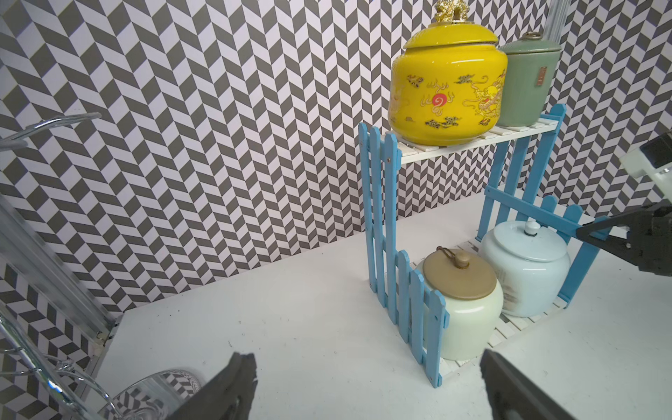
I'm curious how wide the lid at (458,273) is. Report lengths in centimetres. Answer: It's about 6.6 centimetres across.
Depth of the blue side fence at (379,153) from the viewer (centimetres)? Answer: 28.9 centimetres or so.
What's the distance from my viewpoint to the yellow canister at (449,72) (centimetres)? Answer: Around 22.5 centimetres.
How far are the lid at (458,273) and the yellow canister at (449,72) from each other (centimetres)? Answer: Roughly 23.6 centimetres in a straight line.
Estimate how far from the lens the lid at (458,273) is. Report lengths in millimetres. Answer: About 333 millimetres from the camera.
